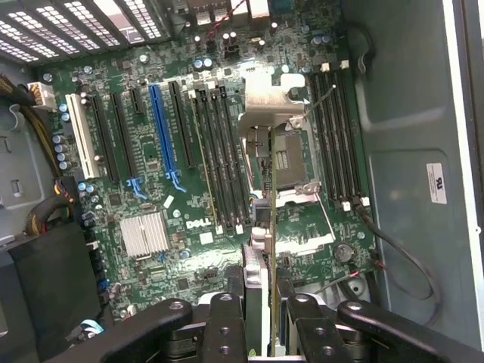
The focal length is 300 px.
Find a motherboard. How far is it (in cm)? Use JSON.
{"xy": [167, 172], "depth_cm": 31.0}
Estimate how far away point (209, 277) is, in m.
0.325
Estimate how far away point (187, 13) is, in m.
0.285
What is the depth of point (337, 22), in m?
0.310
